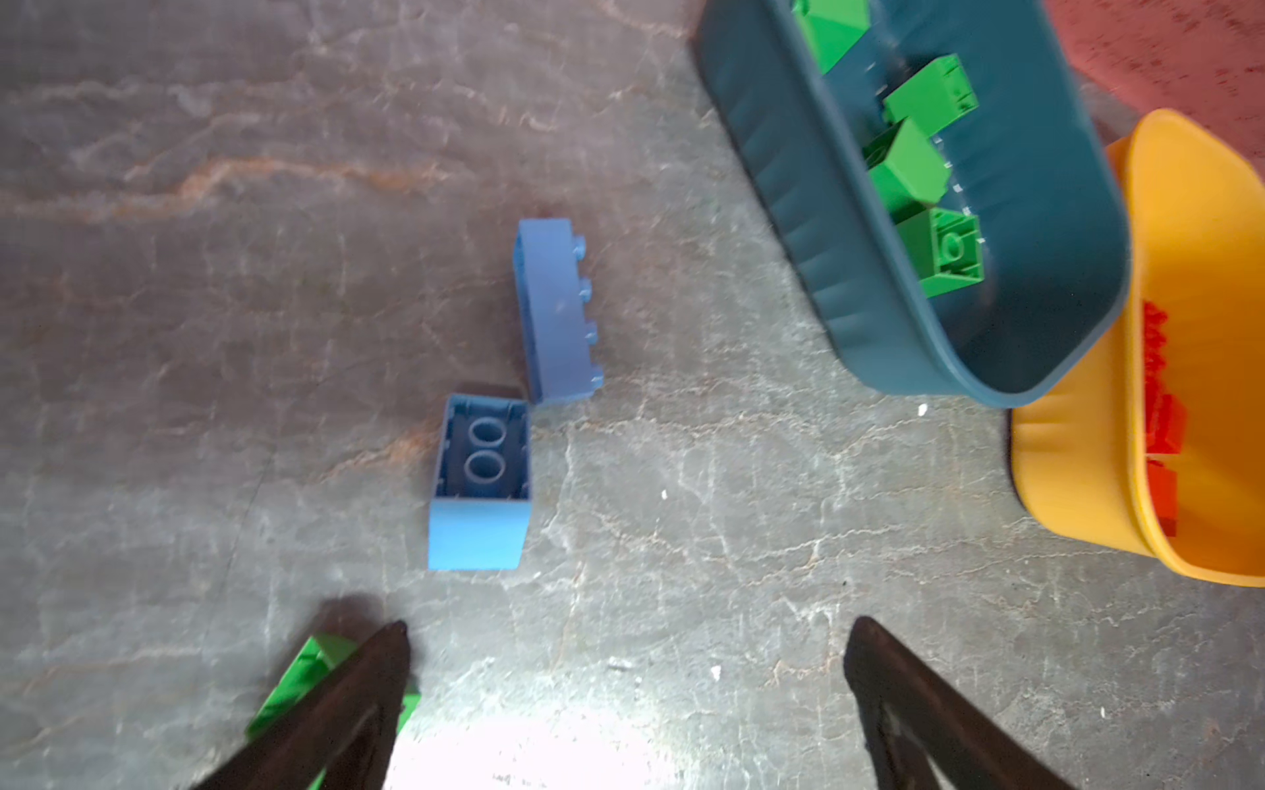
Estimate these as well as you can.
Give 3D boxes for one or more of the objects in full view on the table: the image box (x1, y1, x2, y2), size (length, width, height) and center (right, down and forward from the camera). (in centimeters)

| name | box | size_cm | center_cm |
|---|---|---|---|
| blue toy brick | [428, 394, 531, 570] | [5.7, 3.0, 3.9] | [-5.4, 2.8, 16.1] |

